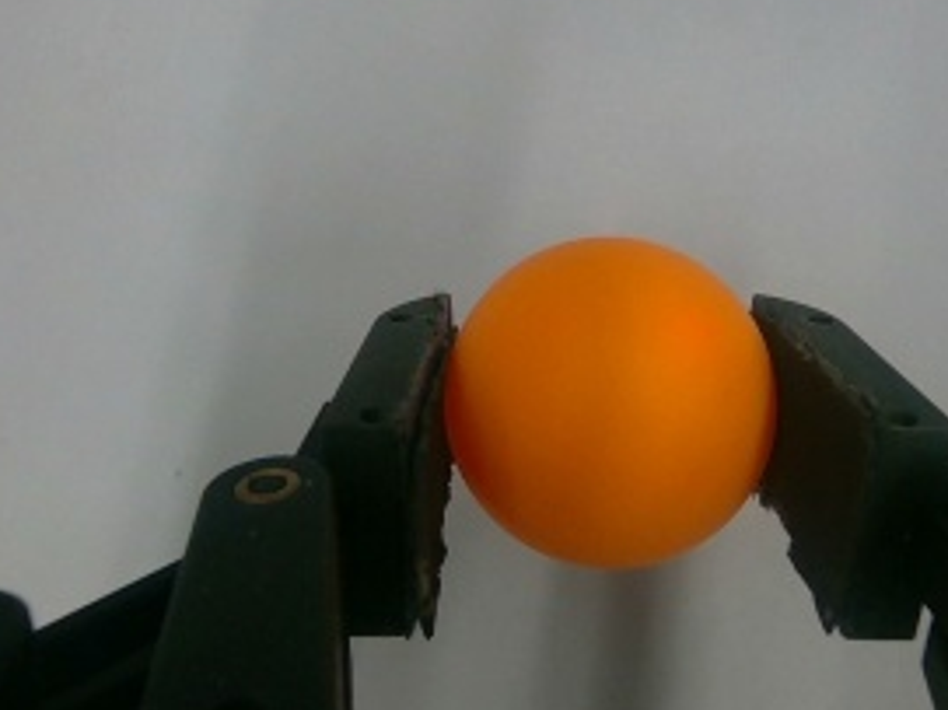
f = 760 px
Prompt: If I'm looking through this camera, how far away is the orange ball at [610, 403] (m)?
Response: The distance from the camera to the orange ball at [610, 403] is 0.072 m.

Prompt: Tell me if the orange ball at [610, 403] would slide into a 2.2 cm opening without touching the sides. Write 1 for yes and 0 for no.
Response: 0

